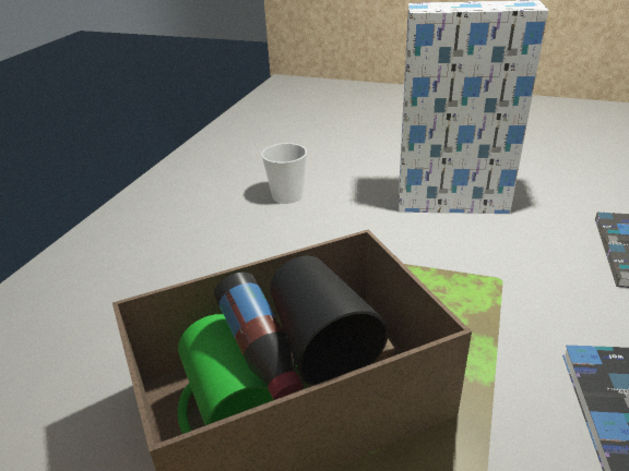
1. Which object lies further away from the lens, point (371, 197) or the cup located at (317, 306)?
Point (371, 197).
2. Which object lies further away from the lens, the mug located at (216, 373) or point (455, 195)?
Point (455, 195).
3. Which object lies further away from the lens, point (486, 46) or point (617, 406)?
Point (486, 46).
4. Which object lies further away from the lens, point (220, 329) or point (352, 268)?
Point (352, 268).
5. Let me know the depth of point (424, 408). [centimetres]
55.6cm.
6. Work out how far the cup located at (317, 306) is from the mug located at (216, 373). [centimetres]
12.5cm.
